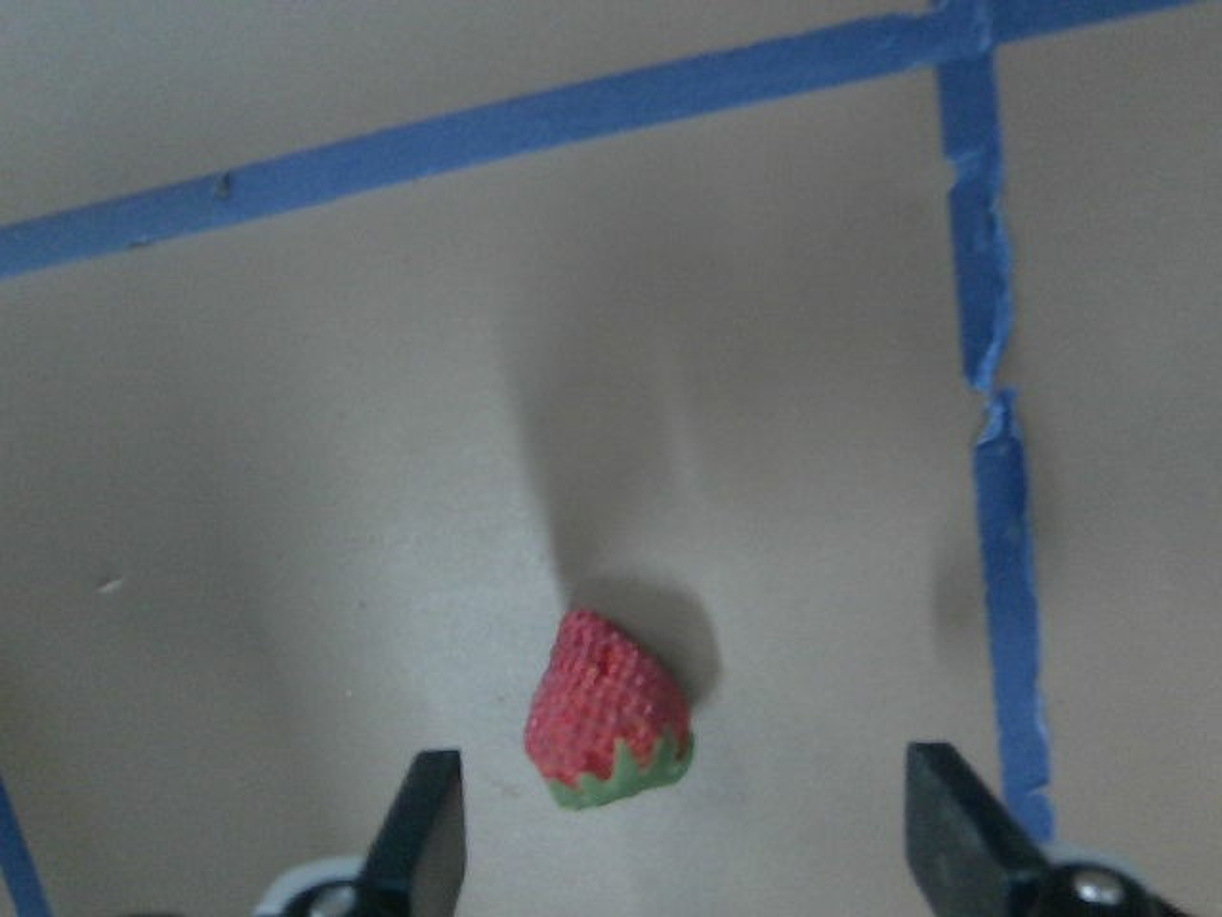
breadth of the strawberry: 0.035 m
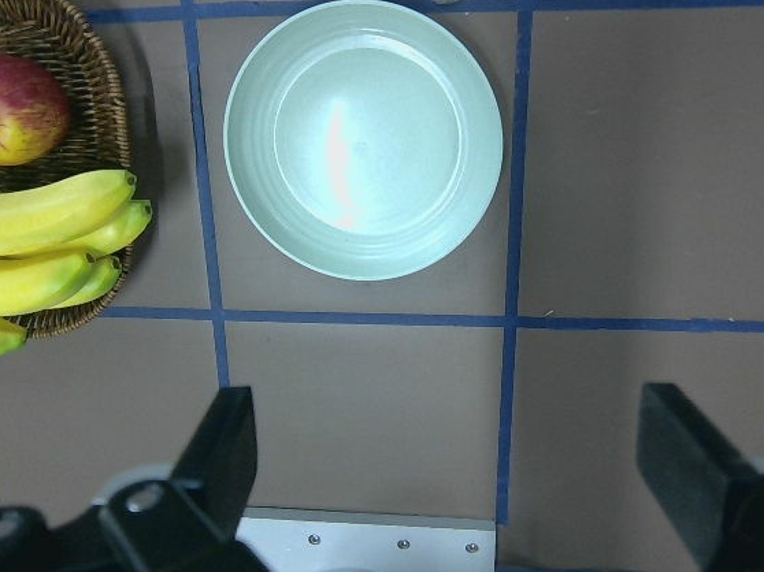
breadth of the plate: 0.198 m
